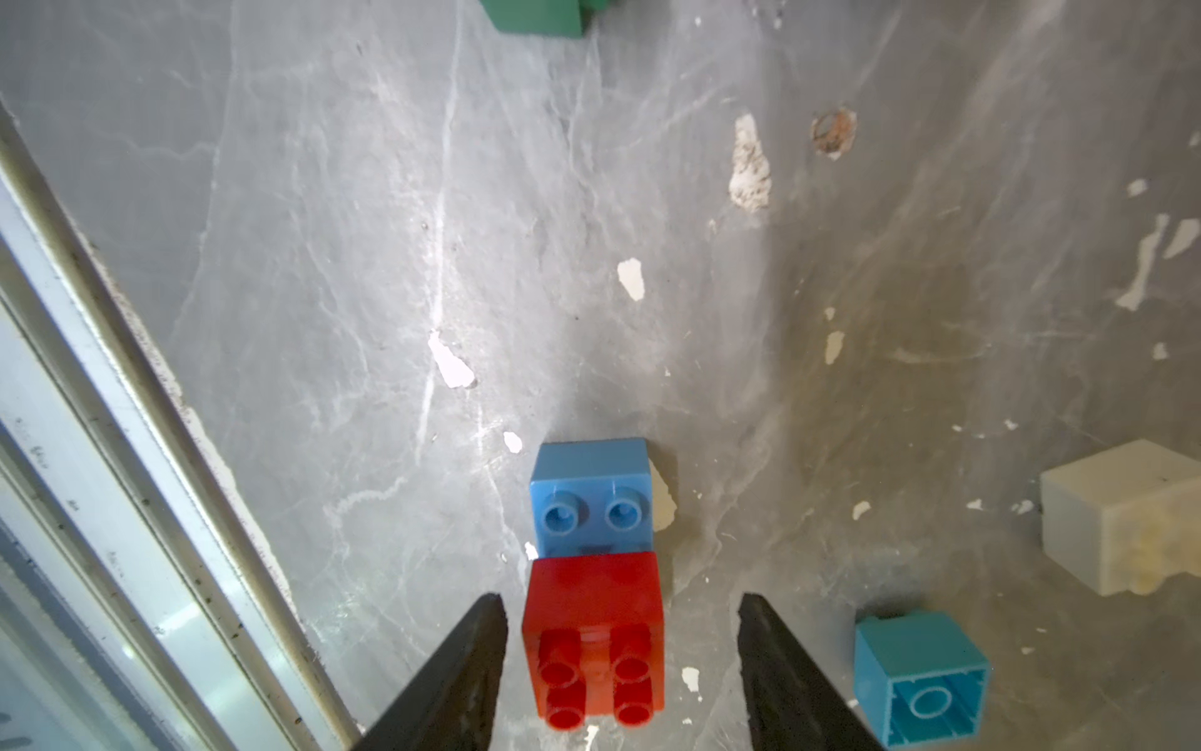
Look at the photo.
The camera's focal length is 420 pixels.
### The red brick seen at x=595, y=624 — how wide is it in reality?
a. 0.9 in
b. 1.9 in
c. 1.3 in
c. 1.3 in

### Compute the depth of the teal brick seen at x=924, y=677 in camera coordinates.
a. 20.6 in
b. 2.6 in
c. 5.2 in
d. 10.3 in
c. 5.2 in

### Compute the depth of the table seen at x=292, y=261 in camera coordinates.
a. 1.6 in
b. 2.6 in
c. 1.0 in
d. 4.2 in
d. 4.2 in

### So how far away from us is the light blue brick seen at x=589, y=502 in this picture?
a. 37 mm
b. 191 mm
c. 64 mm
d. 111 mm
d. 111 mm

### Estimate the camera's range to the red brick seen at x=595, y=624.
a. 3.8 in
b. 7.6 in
a. 3.8 in

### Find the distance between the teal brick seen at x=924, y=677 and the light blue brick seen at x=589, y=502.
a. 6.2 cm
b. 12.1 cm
b. 12.1 cm

